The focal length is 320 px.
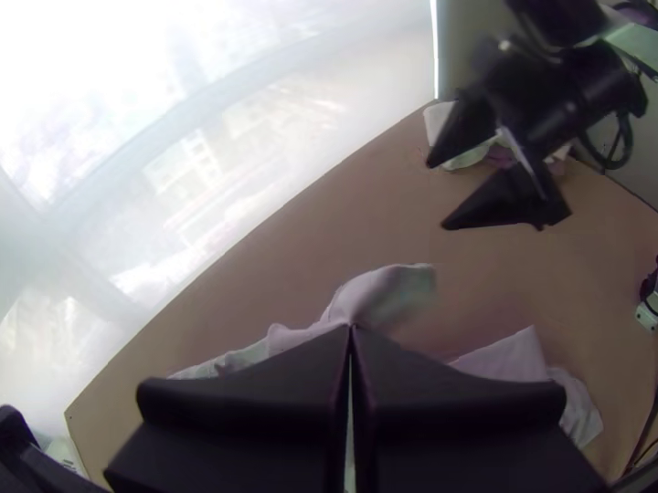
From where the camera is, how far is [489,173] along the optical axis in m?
0.56

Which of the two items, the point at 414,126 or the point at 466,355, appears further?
the point at 414,126

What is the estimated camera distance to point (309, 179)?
936mm

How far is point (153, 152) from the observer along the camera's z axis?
1.925ft

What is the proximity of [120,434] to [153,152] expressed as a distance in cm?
56.2

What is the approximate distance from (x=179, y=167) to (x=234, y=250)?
0.857ft

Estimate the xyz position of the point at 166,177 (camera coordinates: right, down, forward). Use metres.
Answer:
(-0.371, -0.157, 0.641)

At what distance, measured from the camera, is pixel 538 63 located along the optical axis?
16.0 cm

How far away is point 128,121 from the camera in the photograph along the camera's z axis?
1.654ft

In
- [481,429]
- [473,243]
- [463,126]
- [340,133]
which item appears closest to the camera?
[481,429]

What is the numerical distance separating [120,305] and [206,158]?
1.498ft

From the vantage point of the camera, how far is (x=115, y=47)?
0.39 m

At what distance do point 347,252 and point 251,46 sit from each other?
0.51 meters

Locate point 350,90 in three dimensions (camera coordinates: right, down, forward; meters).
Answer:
(0.057, -0.453, 0.838)

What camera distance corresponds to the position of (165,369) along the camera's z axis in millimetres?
455

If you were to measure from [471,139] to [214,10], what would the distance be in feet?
1.88

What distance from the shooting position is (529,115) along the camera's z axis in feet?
0.60

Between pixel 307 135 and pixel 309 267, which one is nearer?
pixel 309 267

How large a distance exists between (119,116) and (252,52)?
0.32 metres

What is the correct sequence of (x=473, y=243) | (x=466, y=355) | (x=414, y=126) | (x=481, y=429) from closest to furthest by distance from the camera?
(x=481, y=429) → (x=466, y=355) → (x=473, y=243) → (x=414, y=126)

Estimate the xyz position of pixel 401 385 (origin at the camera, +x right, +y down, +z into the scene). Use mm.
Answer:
(12, 24, 50)

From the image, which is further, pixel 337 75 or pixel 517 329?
pixel 337 75

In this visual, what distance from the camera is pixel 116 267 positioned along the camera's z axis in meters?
0.65
